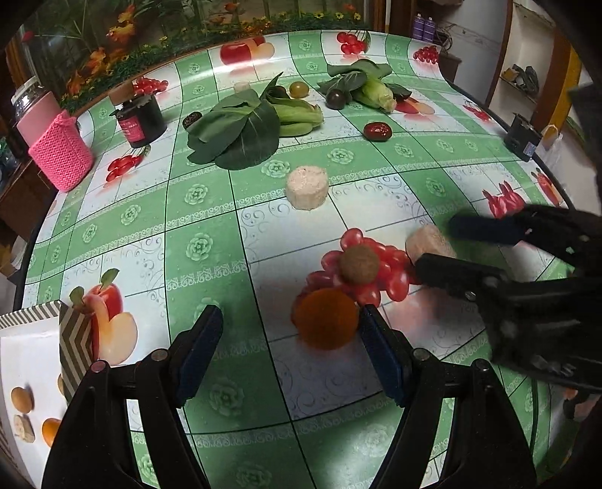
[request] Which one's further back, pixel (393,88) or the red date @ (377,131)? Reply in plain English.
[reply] Ranking pixel (393,88) and the red date @ (377,131) by depth, the farther comes out as pixel (393,88).
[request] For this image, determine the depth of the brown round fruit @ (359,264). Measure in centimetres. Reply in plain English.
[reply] The brown round fruit @ (359,264) sits 11.6 cm from the camera.
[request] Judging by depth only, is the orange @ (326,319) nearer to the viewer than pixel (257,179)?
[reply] yes
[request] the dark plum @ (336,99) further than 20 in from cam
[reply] no
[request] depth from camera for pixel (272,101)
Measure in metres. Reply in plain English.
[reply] The estimated depth of pixel (272,101) from the camera is 0.203 m.
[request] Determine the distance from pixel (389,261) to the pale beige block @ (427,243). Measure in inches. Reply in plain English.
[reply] From pixel (389,261) to the pale beige block @ (427,243) it is 1.1 in.
